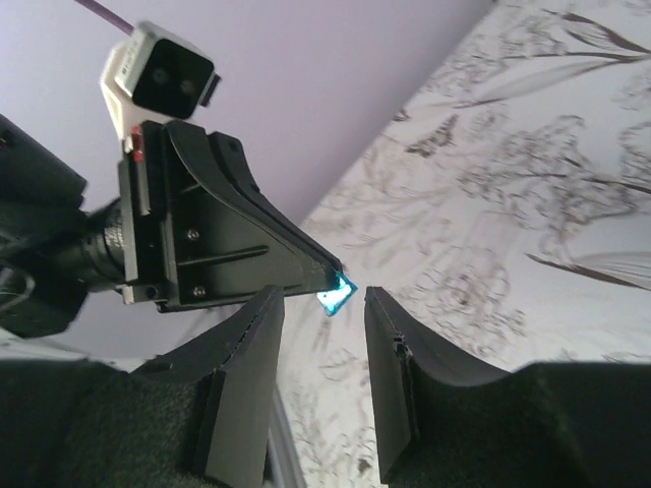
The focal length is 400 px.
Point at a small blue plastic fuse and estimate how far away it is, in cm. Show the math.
Position in the image: (333, 299)
Opposite edges: (323, 306), (349, 281)
Apparent size = √((349 - 323)² + (306 - 281)²) = 36 px
Actual size ≈ 1.7 cm
Distance from the camera = focal length × actual size / apparent size = 400 × 1.7 / 36 = 18.9 cm
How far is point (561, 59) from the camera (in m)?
0.491
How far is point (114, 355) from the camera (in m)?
0.828
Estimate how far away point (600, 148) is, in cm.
39.0
